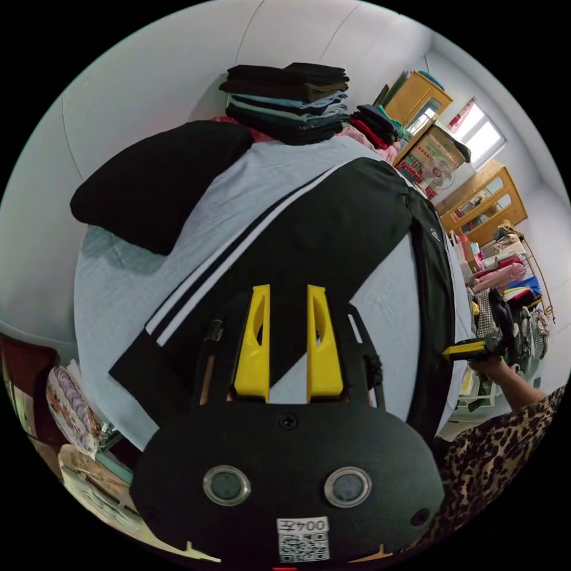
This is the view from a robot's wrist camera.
- From the camera's viewpoint, is the surface at (187, 297) closer in than the surface at (301, 140)? Return a boolean.
- true
- Between the surface at (191, 256) and the surface at (197, 234), what's the distance? In cm, please. No need to be exact.
- 4 cm
- How far does the camera sit from the surface at (253, 224)? In cm, please. No need to be exact.
- 29 cm
- Which of these two is further from the camera: the surface at (185, 357), the surface at (197, 234)?
- the surface at (197, 234)
